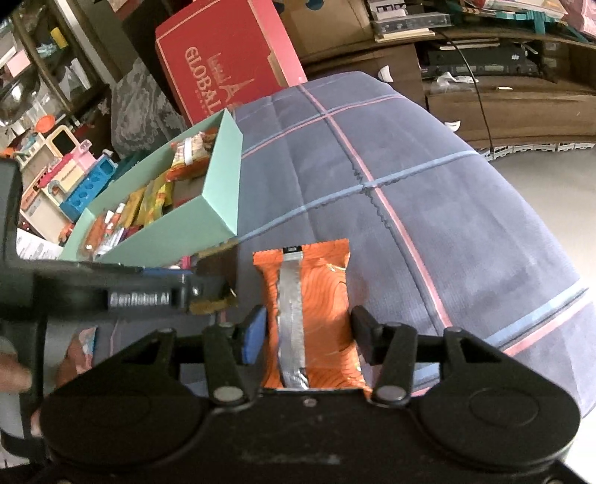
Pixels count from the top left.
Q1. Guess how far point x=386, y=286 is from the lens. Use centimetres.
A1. 17.3

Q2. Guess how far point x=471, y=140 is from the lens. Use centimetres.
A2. 68.9

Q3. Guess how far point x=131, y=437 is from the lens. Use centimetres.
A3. 3.6

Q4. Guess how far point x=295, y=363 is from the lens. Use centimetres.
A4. 11.9

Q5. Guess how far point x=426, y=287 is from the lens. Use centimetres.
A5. 16.2

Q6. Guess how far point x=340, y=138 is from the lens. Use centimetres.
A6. 30.4

